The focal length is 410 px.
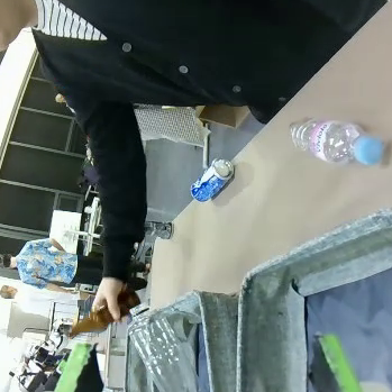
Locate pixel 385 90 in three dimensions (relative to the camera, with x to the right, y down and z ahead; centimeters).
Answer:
(23.4, -13.5, 45.4)

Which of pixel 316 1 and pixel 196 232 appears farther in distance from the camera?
pixel 196 232

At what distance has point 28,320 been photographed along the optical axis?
474.8cm

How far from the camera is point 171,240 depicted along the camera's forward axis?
1.198 m

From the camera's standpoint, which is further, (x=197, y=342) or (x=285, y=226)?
(x=197, y=342)

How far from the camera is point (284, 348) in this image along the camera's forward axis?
517 millimetres

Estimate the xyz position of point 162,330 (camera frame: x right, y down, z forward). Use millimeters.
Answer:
(-71, 282, 815)

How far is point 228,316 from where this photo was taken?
603 millimetres

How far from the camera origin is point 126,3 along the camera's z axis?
1.751 ft

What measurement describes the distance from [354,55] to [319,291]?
1.090ft

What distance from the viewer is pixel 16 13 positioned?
0.553 metres

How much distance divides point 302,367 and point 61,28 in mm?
622

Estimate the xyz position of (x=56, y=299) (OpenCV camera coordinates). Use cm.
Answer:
(-178.0, 129.2, 482.9)

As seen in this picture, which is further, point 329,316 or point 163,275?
point 163,275

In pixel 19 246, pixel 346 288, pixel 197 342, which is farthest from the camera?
pixel 19 246

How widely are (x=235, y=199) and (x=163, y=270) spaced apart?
1.571 feet

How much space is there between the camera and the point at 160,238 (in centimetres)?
130.9

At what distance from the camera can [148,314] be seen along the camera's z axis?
0.764 m

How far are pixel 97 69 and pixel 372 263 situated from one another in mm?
534

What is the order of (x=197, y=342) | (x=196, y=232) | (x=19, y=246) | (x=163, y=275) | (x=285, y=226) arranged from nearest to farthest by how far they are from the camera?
1. (x=285, y=226)
2. (x=197, y=342)
3. (x=196, y=232)
4. (x=163, y=275)
5. (x=19, y=246)

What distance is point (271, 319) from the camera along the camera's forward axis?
533 millimetres

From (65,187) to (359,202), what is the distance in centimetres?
645.8

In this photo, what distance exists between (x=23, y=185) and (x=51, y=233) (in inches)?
40.01
